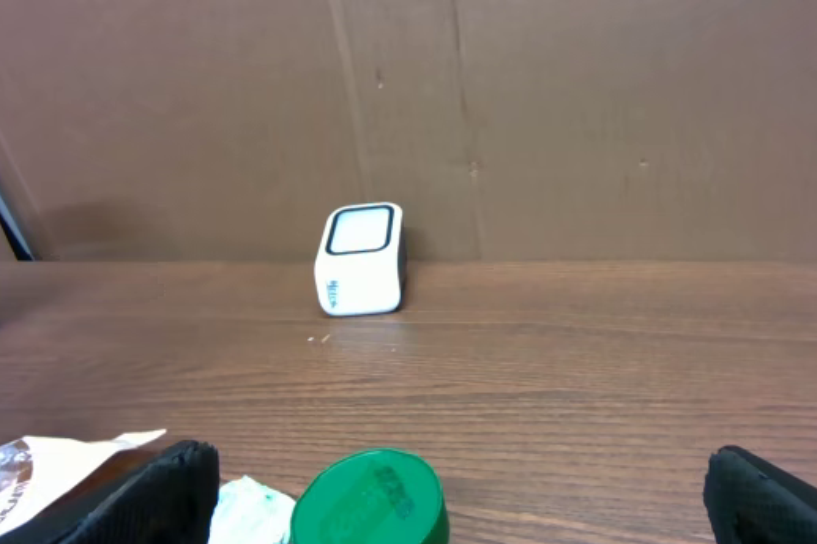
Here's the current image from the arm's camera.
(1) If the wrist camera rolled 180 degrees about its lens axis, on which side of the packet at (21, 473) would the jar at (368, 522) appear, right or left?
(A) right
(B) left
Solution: (B)
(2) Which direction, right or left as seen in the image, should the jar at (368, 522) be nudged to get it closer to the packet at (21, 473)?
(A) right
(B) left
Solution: (B)
